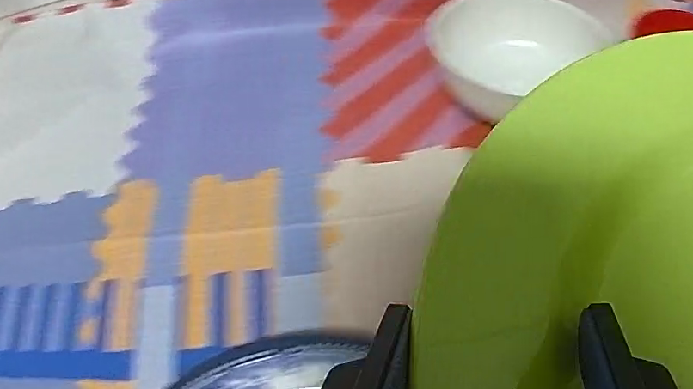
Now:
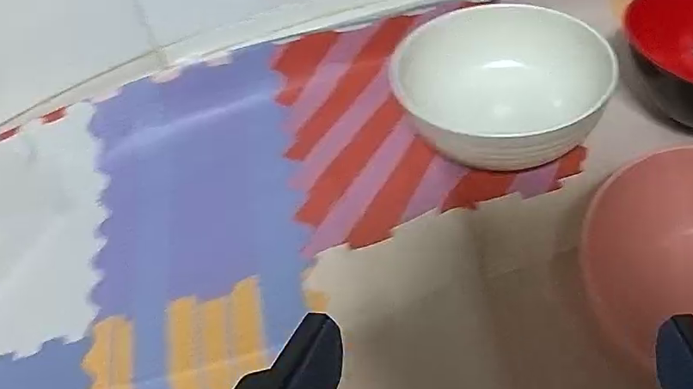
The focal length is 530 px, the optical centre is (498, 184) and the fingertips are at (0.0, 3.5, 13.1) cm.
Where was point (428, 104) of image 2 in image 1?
[456, 62]
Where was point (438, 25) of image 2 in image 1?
[475, 0]
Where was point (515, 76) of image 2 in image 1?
[534, 56]
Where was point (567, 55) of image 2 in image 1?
[583, 50]
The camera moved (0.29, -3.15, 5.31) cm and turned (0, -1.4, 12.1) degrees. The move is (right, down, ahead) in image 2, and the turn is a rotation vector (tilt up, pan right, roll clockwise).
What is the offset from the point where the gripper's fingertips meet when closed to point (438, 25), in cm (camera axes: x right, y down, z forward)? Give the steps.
In image 1: (475, 0)
Lens distortion: too large to triangulate
Estimated depth ≈ 32.8 cm
Right of the camera ≈ -3.9 cm
Down from the camera ≈ -10.2 cm
Offset = (right, down, depth) - fingertips = (-3.9, -10.2, 32.8) - (0.0, 3.5, 13.1) = (-3.9, -13.7, 19.7) cm
Would closing now pinch that exact spot? no
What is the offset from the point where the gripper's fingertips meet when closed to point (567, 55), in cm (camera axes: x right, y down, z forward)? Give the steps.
In image 1: (583, 50)
Lens distortion: too large to triangulate
Estimated depth ≈ 33.1 cm
Right of the camera ≈ 4.4 cm
Down from the camera ≈ -8.3 cm
Offset = (right, down, depth) - fingertips = (4.4, -8.3, 33.1) - (0.0, 3.5, 13.1) = (4.4, -11.8, 20.0) cm
Would closing now pinch that exact spot? no
